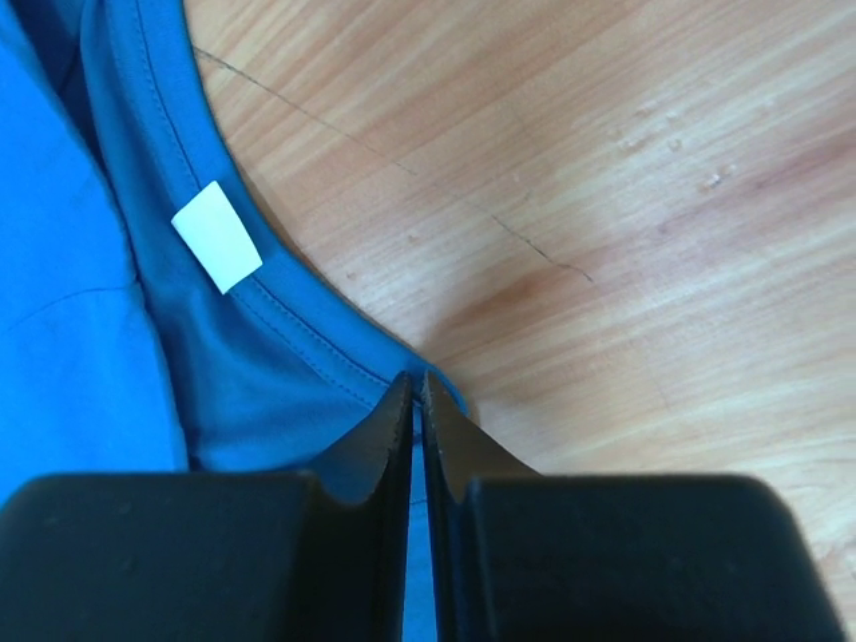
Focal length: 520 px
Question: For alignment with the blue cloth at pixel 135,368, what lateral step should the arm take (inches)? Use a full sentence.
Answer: The lateral shift required before the jaws line up with the blue cloth at pixel 135,368 is 3.6 in left.

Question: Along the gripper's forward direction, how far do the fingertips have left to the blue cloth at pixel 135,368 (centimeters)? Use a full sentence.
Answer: Looking down the gripper's axis, the fingertips are behind the blue cloth at pixel 135,368 by 1.5 cm.

